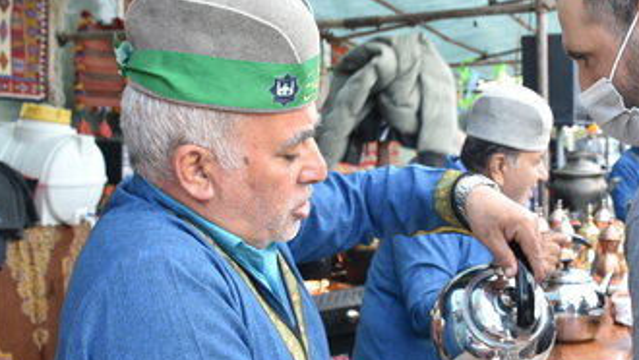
What is the real-world size of the green headband on cap seen at x=221, y=80 at its longest? Tell me briefly.

It's 201 millimeters long.

So which is further, the silver teapot seen at x=492, y=326 or the white and green cap seen at x=223, y=41? Tell me briefly.

The silver teapot lies farther out.

